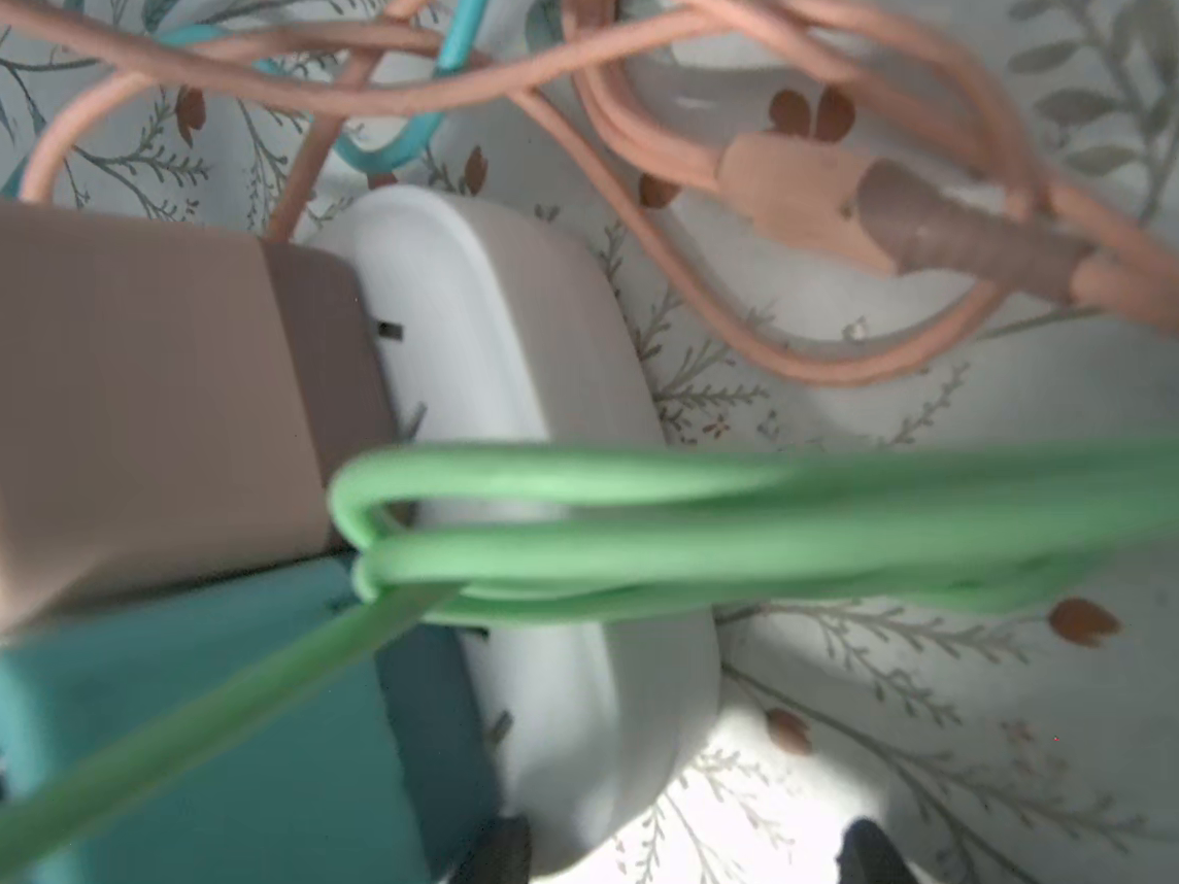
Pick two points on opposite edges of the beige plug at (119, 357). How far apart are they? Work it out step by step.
Real size: about 3.9 cm
Endpoints: (95, 215), (159, 587)
Apparent size = sqrt((159 - 95)^2 + (587 - 215)^2) = 377 px
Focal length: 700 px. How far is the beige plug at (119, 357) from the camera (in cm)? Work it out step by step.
Depth = focal length * real size / apparent size = 700 * 3.9 / 377 = 7.2 cm
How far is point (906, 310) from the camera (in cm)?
9.3
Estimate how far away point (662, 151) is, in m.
0.095
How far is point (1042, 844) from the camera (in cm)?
9.0
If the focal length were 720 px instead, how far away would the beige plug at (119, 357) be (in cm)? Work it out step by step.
Depth = focal length * real size / apparent size = 720 * 3.9 / 377 = 7.4 cm
